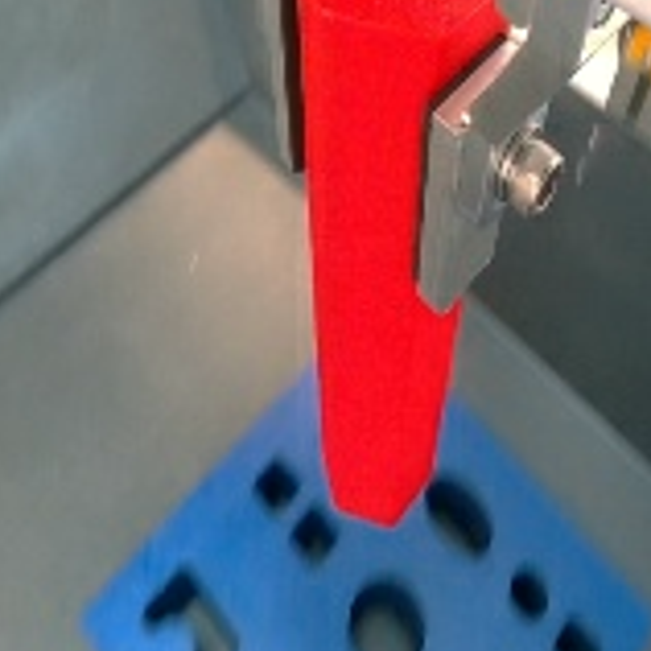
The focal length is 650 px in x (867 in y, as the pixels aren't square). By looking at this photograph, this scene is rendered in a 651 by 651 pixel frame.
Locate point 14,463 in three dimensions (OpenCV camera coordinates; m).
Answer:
(-0.212, 0.071, 0.446)

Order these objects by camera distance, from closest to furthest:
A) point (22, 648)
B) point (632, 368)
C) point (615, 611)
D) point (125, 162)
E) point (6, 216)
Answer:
point (615, 611) → point (22, 648) → point (632, 368) → point (6, 216) → point (125, 162)

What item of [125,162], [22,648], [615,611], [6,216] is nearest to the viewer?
[615,611]

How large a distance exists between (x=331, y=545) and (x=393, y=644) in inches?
2.29

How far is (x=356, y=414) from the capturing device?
0.177 m

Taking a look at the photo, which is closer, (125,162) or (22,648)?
(22,648)

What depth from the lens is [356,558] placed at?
14.50 inches

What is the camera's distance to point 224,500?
1.255 ft

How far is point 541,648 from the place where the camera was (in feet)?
1.137

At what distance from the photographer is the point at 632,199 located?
0.379 metres

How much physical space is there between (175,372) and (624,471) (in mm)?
326

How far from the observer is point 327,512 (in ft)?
1.251

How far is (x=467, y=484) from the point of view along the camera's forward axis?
0.387 metres

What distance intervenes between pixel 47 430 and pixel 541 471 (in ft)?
1.137

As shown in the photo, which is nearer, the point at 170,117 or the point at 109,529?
the point at 109,529

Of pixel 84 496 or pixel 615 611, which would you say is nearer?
pixel 615 611

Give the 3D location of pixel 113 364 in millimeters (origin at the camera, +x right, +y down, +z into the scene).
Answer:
(-156, 22, 479)

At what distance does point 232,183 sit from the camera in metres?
0.554

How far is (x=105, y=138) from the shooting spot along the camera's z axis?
53.7 centimetres

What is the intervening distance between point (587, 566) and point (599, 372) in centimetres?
12.2

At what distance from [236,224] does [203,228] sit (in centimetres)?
2.7

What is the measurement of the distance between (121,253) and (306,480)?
0.232m

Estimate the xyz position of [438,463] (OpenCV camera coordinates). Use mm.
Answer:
(70, 64, 392)
